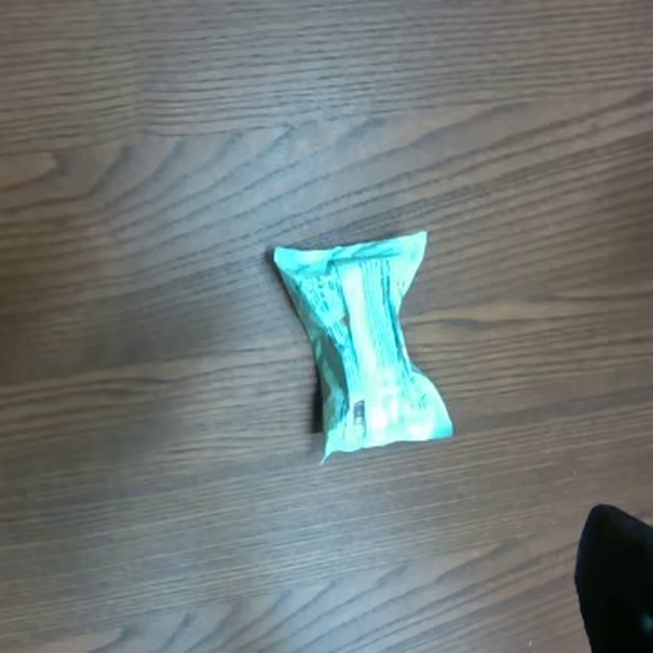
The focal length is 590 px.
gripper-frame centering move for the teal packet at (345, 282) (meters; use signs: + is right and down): [0.048, 0.052]
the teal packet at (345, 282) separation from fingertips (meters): 0.253
